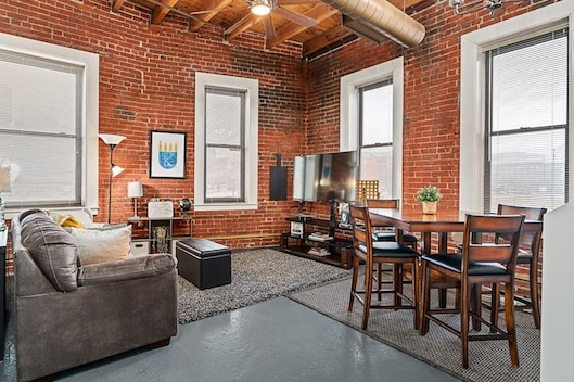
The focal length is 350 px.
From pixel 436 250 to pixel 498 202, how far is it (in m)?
0.91

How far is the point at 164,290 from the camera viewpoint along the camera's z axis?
252cm

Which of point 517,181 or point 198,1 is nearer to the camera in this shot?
point 517,181

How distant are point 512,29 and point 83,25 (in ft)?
16.9

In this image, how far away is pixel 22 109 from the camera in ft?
13.4

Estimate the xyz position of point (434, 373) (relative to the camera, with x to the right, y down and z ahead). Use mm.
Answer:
(936, 1165, 2356)

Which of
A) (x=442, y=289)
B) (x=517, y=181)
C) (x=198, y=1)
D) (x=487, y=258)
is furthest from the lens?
(x=198, y=1)

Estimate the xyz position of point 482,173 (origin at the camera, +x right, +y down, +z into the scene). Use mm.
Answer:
(2233, -213, 4170)

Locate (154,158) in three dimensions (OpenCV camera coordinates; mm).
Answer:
(-2009, -486, 5139)

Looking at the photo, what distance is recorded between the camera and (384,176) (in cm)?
532

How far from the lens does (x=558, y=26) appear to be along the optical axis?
3499 millimetres

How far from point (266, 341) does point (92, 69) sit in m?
4.14

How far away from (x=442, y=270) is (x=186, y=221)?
12.7 feet

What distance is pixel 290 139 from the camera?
638 cm

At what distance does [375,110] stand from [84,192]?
4.41m

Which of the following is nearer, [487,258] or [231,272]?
[487,258]

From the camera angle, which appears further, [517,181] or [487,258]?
[517,181]

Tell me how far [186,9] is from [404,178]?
4050mm

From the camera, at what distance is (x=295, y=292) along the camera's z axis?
12.7 ft

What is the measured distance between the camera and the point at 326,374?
2293 millimetres

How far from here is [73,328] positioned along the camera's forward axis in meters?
2.14

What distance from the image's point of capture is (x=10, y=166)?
4023 millimetres

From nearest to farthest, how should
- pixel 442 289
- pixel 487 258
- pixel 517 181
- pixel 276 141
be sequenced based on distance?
pixel 487 258, pixel 442 289, pixel 517 181, pixel 276 141
